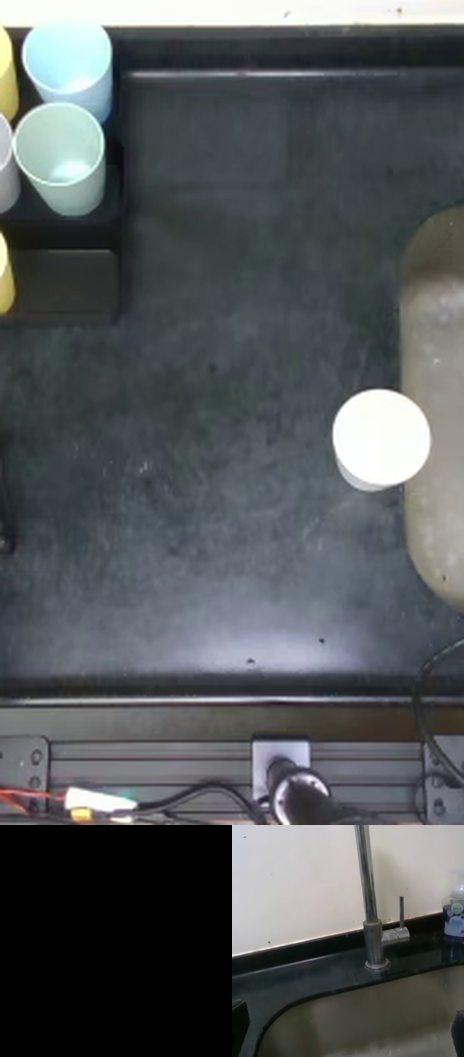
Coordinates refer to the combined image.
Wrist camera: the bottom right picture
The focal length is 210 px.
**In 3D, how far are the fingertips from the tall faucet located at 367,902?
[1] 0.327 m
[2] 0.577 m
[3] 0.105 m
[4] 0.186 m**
[1] 0.327 m

